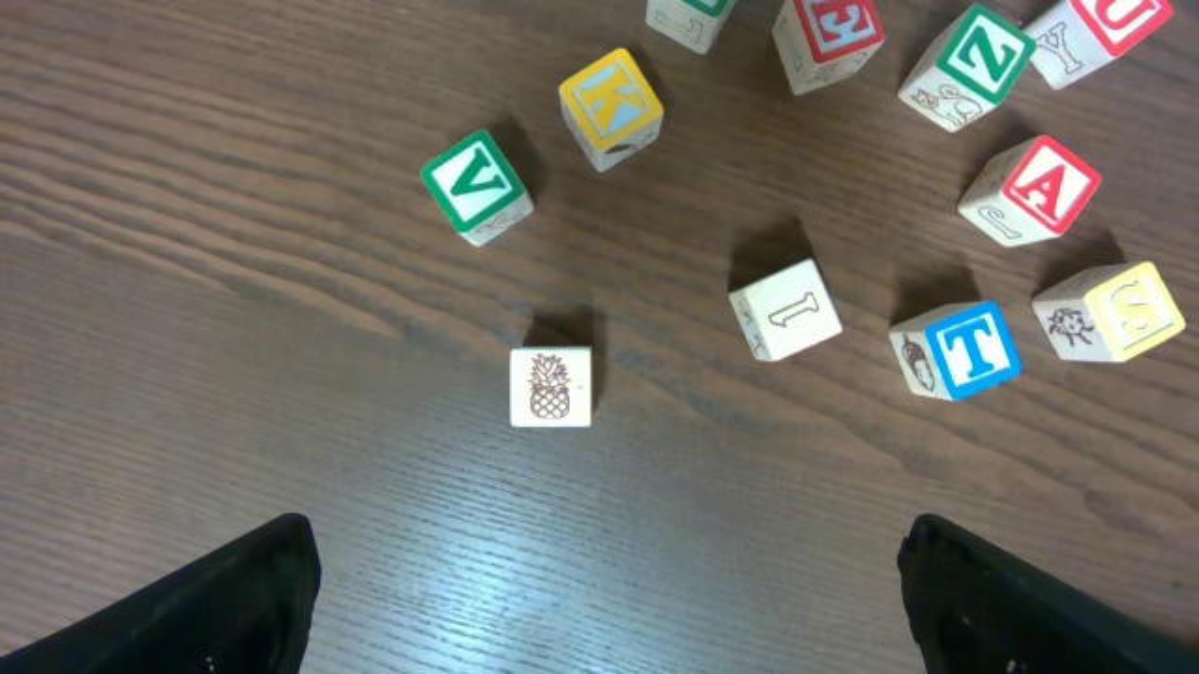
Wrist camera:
Scanning the photo from top to bottom, do you reach the pineapple block at [547, 371] after the yellow-topped cube at [613, 111]?
[A] yes [B] no
Answer:
[A] yes
Scanning upward from the bottom edge of the image, which of the pineapple block at [547, 371] or the yellow-topped cube at [613, 111] do you hit first?
[A] the pineapple block [B] the yellow-topped cube
Answer:
[A] the pineapple block
